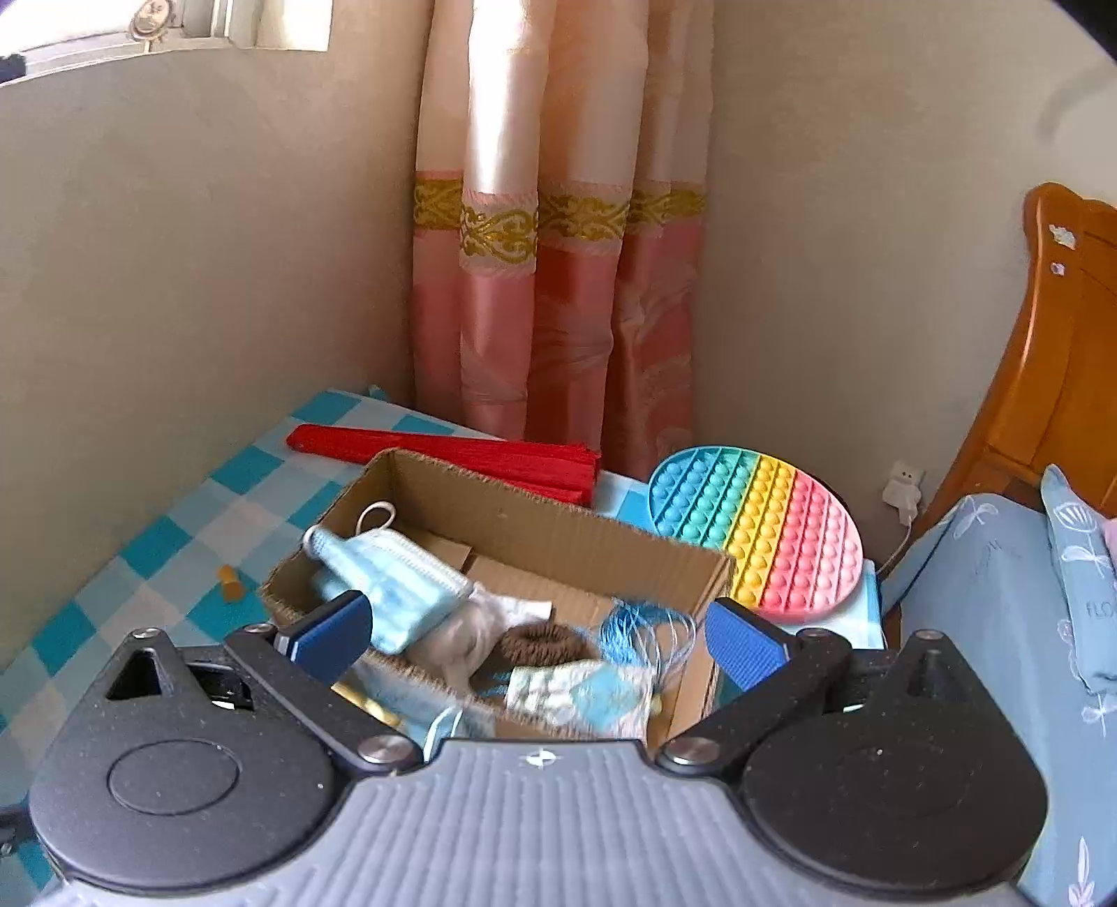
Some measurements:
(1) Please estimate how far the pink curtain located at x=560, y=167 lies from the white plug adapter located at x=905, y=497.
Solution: Roughly 0.961 m
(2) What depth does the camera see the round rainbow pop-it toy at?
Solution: Roughly 0.370 m
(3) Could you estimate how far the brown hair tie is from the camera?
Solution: Roughly 0.271 m
